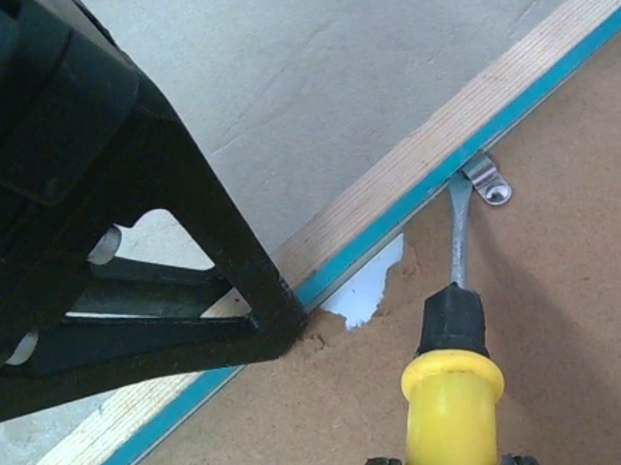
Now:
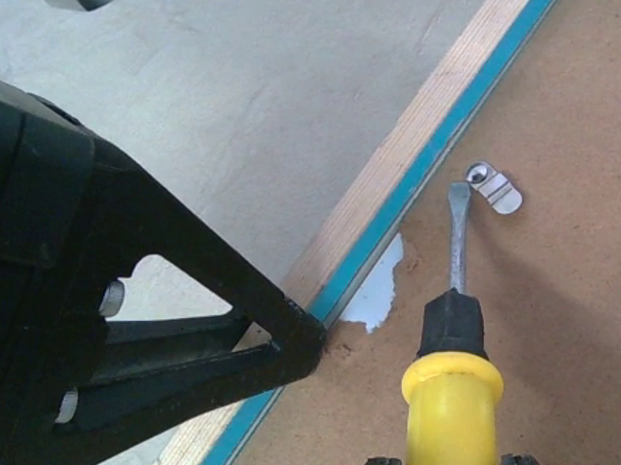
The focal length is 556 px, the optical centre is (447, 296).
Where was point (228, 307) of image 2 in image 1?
[210, 264]
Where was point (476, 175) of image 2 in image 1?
[495, 195]
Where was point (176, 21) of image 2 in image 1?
out of view
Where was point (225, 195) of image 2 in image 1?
[229, 139]
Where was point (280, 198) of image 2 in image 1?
[287, 159]
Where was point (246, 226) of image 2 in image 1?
[245, 179]
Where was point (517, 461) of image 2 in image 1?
on the gripper
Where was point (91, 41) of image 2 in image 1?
out of view
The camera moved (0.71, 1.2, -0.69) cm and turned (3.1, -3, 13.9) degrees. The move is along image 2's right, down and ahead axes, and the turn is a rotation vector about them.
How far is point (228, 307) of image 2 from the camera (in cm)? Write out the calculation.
In image 1: (210, 264)
Lens distortion: small
Without the rotation = (210, 264) rotated by (-3.1, 3, -13.9) degrees = (246, 347)
Parallax in y = 347 - 307 = 40 px
Pixels from centre = 347 - 296 = 51 px
Depth = (focal length * move down - pixels from centre * move ahead) / parallax = (556 * 1.2 - 51 * (-0.69)) / 40 = (667.2 - (-35.19)) / 40 = 702.39 / 40 = 17.6 cm
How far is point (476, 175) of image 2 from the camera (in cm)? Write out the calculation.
In image 1: (495, 195)
Lens distortion: small
Without the rotation = (495, 195) rotated by (-3.1, 3, -13.9) degrees = (502, 213)
Parallax in y = 213 - 175 = 38 px
Pixels from centre = 213 - 296 = -83 px
Depth = (focal length * move down - pixels from centre * move ahead) / parallax = (556 * 1.2 - (-83) * (-0.69)) / 38 = (667.2 - 57.27) / 38 = 609.93 / 38 = 16.1 cm
